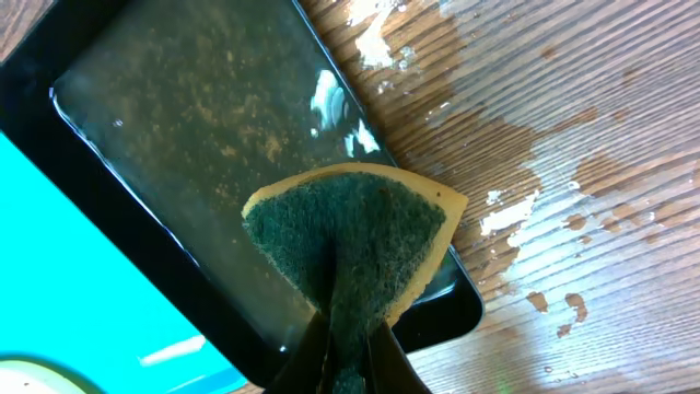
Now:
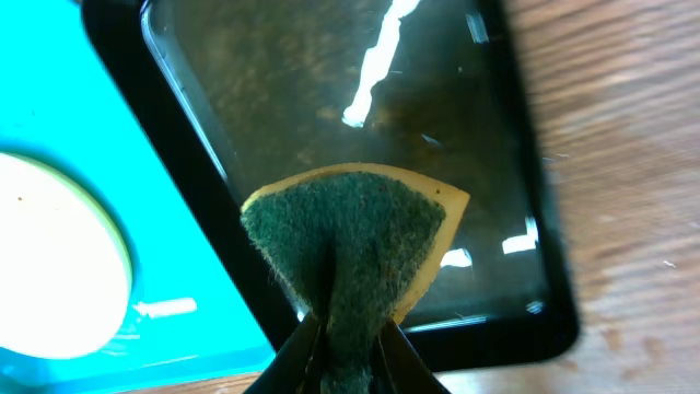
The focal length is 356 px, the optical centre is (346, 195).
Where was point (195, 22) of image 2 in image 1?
[98, 95]
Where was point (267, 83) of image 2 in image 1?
[172, 135]
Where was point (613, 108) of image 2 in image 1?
[465, 99]
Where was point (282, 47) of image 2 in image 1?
[175, 102]
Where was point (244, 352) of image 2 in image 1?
[225, 374]
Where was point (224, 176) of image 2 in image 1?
[161, 224]
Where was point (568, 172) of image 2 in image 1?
[447, 161]
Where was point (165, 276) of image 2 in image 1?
[139, 317]
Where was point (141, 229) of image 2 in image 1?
[107, 280]
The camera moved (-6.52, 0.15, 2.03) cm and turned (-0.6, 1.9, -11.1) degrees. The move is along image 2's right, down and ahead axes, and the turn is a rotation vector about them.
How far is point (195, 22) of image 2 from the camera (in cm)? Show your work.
In image 1: (98, 95)
Lens distortion: small
Without the rotation = (98, 95) rotated by (0.6, -1.9, 11.1) degrees = (104, 40)
Shift in x = 104 − 195 = -91 px
Pixels from centre = 104 − 346 = -242 px
Depth = (focal length × move right − pixels from centre × move ahead) ÷ shift = (356 × (-6.52) − (-242) × 2.03) ÷ (-91) = (-2321.12 − (-491.26)) ÷ (-91) = -1829.86 ÷ (-91) = 20.1 cm
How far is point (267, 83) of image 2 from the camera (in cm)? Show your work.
In image 1: (172, 135)
Lens distortion: small
Without the rotation = (172, 135) rotated by (0.6, -1.9, 11.1) degrees = (172, 96)
Shift in x = 172 − 267 = -95 px
Pixels from centre = 172 − 346 = -174 px
Depth = (focal length × move right − pixels from centre × move ahead) ÷ shift = (356 × (-6.52) − (-174) × 2.03) ÷ (-95) = (-2321.12 − (-353.22)) ÷ (-95) = -1967.9 ÷ (-95) = 20.7 cm
